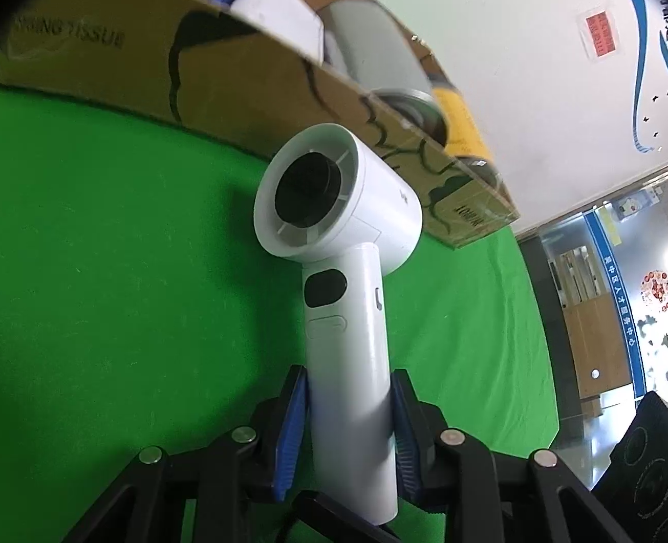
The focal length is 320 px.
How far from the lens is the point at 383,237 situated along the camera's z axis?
4.81 inches

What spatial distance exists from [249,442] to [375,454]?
0.149 feet

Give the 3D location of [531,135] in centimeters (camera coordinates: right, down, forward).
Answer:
(96.0, -69.1, 123.5)

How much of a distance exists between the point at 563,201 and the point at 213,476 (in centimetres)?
241.7

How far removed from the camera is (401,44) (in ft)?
0.630

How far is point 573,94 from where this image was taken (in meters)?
0.954

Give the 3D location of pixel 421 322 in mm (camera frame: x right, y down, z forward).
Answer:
(65, 37, 225)

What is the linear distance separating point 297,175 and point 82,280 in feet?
0.318

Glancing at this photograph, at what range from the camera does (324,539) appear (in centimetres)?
11.1

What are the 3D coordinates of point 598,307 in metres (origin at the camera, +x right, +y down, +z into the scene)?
(1.855, 0.216, 1.634)

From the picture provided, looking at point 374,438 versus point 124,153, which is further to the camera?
point 124,153

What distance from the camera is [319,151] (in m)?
0.124

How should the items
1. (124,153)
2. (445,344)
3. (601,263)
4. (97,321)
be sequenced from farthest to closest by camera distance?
1. (601,263)
2. (445,344)
3. (124,153)
4. (97,321)

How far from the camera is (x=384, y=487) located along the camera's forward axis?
90mm

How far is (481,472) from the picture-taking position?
0.057m

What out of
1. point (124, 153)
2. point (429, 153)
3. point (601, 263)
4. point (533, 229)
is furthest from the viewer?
point (533, 229)

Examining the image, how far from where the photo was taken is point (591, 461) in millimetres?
1339

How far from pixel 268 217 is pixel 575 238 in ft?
8.366

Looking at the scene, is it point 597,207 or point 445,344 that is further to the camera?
point 597,207

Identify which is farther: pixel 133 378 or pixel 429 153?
pixel 429 153

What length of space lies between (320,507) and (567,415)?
95.91 inches

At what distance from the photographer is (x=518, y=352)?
0.366 m
